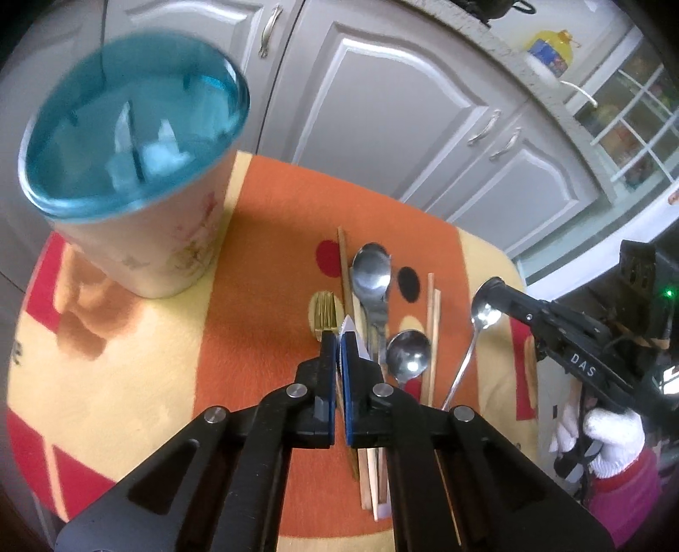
Prompt: Length of the straight line joining the smaller spoon at (408,353) and the gold fork at (324,312)? Tell me briefly.
Response: Roughly 7 cm in a straight line.

Prompt: distance from camera to the thin metal spoon at (485,316)? Answer in a sentence.
Response: I'd say 19 cm.

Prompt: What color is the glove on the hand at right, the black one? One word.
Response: White

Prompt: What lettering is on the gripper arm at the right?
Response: It reads "DAS" in white letters.

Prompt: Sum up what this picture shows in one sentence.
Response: A gripper reaches over spoons, chopsticks and a fork on a colorful cloth-covered surface in a kitchen, with a blue-rimmed container to the left and another gripper holding a spoon on the right.

Prompt: What's the distance from my viewpoint to the smaller spoon at (408,353)? Tell me briefly.
Response: 19 cm from the camera.

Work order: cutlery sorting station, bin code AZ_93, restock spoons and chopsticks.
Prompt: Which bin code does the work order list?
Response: Bin code AZ_93

